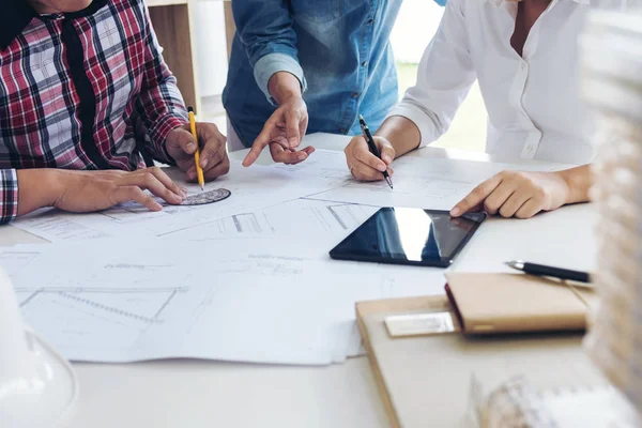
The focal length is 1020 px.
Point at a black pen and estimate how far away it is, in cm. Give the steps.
Pixel: (550, 271)
Opposite edges: (506, 263), (590, 278)
Span in the image = sqrt((590 - 506)^2 + (278 - 263)^2) = 85 px
Real span: about 10.4 cm
Depth = focal length * real span / span in the image = 1020 * 10.4 / 85 = 124.8 cm
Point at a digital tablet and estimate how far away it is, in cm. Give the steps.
Pixel: (409, 238)
Opposite edges: (330, 251), (485, 218)
Span in the image = sqrt((485 - 330)^2 + (251 - 218)^2) = 158 px
Real span: about 23.0 cm
Depth = focal length * real span / span in the image = 1020 * 23.0 / 158 = 148.5 cm
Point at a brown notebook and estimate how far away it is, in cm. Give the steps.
Pixel: (517, 303)
Opposite edges: (448, 296), (587, 307)
Span in the image = sqrt((587 - 448)^2 + (307 - 296)^2) = 139 px
Real span: about 16.3 cm
Depth = focal length * real span / span in the image = 1020 * 16.3 / 139 = 119.6 cm
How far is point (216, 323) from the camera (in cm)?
126.9
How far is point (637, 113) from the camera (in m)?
0.872
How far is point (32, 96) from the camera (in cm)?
182.1
